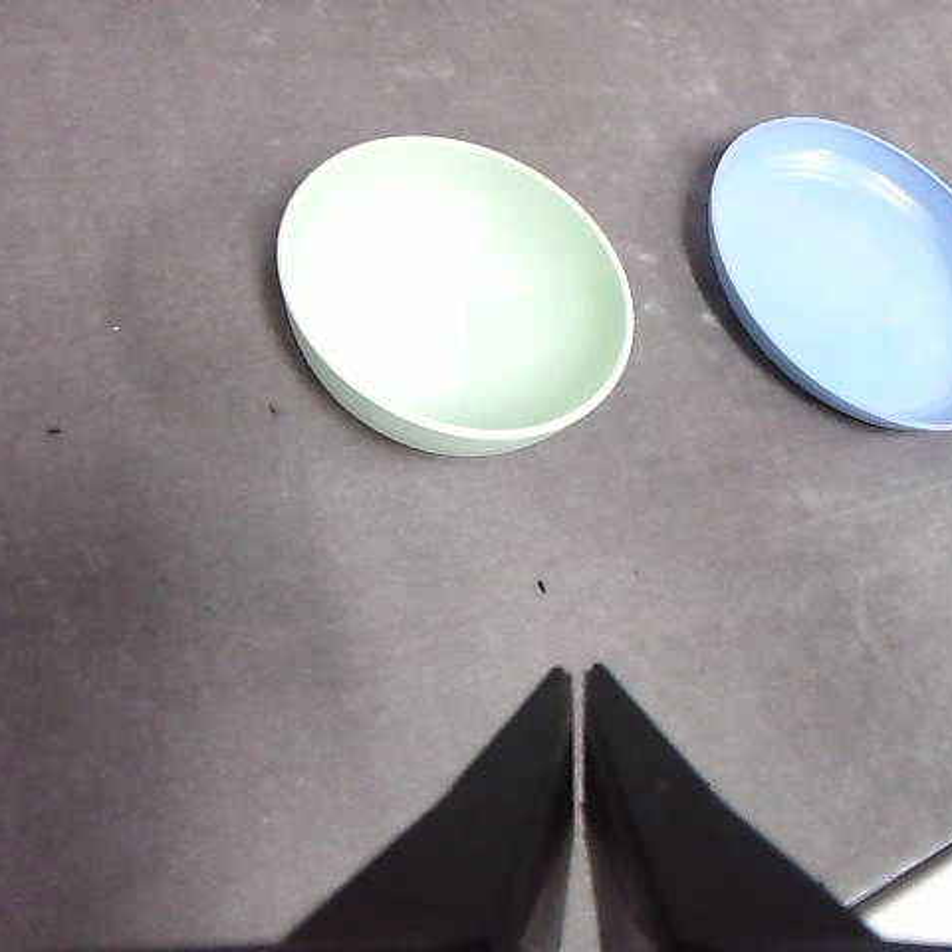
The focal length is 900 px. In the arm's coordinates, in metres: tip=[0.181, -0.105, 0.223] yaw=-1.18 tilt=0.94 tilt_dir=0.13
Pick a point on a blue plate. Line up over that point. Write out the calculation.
Blue plate: pixel (867, 270)
Going straight down, the gripper lands at: (370, 883)
Offset right in the image ≈ 0.239 m
Offset up in the image ≈ 0.328 m
Image right, in the arm's axes = (cos(yaw), sin(yaw)) = (cos(-1.18), sin(-1.18)) = (0.381, -0.925)
Image up, in the arm's axes = (-sin(yaw), cos(yaw)) = (0.925, 0.381)
Move = offset right · image right + offset up · image up = 0.239 · (0.381, -0.925) + 0.328 · (0.925, 0.381) = (0.394, -0.096) m
New position = tip + move = (0.181, -0.105) + (0.394, -0.096) = (0.575, -0.201) m
Distance to move = √(0.394² + (-0.096)²) = 0.406 m
Lined up already (within 0.02 m)? 0.406 ≥ 0.02, so no
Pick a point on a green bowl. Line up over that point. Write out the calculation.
Green bowl: pixel (457, 290)
Going straight down, the gripper lands at: (370, 883)
Offset right in the image ≈ 0.006 m
Offset up in the image ≈ 0.234 m
Image right, in the arm's axes = (cos(yaw), sin(yaw)) = (cos(-1.18), sin(-1.18)) = (0.381, -0.925)
Image up, in the arm's axes = (-sin(yaw), cos(yaw)) = (0.925, 0.381)
Move = offset right · image right + offset up · image up = 0.006 · (0.381, -0.925) + 0.234 · (0.925, 0.381) = (0.219, 0.084) m
New position = tip + move = (0.181, -0.105) + (0.219, 0.084) = (0.400, -0.021) m
Distance to move = √(0.219² + 0.084²) = 0.235 m
Lined up already (within 0.02 m)? 0.235 ≥ 0.02, so no
